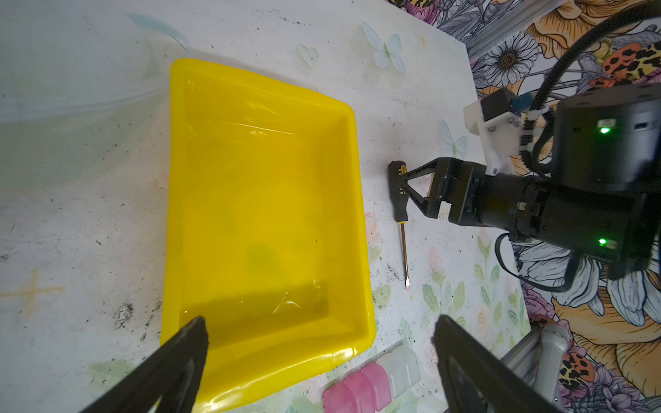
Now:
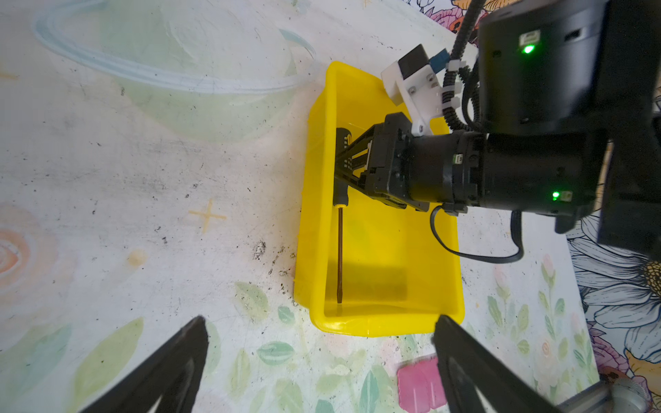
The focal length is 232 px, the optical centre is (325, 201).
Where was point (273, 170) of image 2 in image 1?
[135, 209]
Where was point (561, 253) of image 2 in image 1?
hidden
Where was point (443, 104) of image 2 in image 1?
moved
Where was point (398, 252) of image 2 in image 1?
[318, 268]
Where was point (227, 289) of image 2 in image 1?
[77, 377]
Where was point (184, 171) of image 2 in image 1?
out of view
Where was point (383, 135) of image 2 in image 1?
moved
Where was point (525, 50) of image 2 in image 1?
moved
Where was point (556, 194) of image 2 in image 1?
moved
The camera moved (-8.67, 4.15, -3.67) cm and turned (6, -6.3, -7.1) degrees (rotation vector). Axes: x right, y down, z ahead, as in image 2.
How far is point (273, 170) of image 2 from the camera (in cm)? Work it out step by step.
Match in image 1: (135, 209)
Lens distortion: small
Corrected for the turn = (135, 209) rotated by (-6, 6.3, 7.1) degrees = (173, 211)
Parallax in x = 173 − 273 = -100 px
Pixels from centre = 173 − 325 = -152 px
Depth = (focal length × move right − pixels from centre × move ahead) / parallax = (232 × (-8.67) − (-152) × (-3.67)) / (-100) = (-2011.44 − 557.84) / (-100) = -2569.28 / (-100) = 25.7 cm
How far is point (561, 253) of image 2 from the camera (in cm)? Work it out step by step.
Match in image 1: hidden, so can't triangulate
Estimated depth ≈ 52.7 cm
